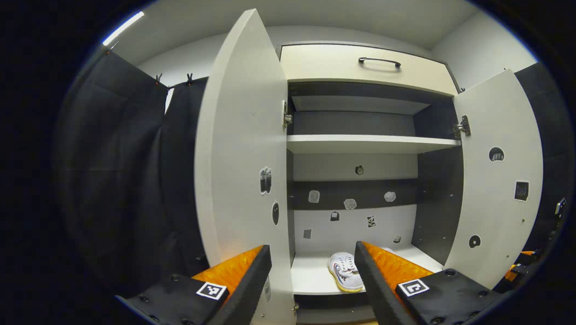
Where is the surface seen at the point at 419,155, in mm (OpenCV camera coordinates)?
(540, -36, 570)

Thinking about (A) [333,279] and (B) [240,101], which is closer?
(B) [240,101]

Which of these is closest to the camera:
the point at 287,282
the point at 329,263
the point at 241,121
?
the point at 241,121

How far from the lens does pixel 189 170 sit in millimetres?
847

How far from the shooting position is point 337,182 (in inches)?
25.13

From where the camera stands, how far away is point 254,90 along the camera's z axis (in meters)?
0.192

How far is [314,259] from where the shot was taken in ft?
1.813

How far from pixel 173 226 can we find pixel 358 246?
97.2 centimetres

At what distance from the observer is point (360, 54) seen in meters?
0.396

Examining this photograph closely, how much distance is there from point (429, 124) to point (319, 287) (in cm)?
73.9

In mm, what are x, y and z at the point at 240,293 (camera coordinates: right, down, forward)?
(-30, 80, 67)

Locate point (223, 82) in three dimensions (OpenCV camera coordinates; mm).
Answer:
(-55, -74, 123)

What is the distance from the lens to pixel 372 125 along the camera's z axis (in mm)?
620

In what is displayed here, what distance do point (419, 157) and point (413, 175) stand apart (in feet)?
0.309

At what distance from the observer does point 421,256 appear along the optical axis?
410 millimetres

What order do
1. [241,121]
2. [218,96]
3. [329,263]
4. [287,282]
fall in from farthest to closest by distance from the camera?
1. [329,263]
2. [287,282]
3. [241,121]
4. [218,96]

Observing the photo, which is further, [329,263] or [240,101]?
[329,263]

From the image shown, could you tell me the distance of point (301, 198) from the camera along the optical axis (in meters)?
0.652

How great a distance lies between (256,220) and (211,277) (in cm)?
11.4

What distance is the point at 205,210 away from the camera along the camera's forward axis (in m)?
0.113

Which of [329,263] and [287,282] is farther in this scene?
[329,263]

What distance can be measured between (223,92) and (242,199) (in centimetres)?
11.0

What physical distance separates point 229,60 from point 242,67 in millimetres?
31
